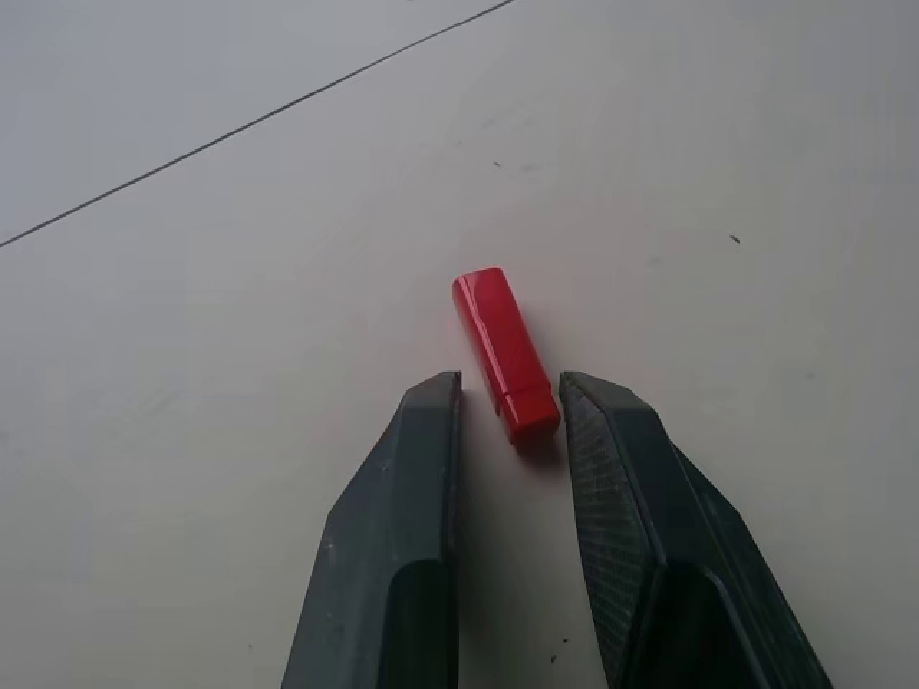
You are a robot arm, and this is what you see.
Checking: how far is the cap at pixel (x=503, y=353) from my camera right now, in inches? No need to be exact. 4 inches
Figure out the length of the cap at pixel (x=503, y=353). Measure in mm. 33 millimetres
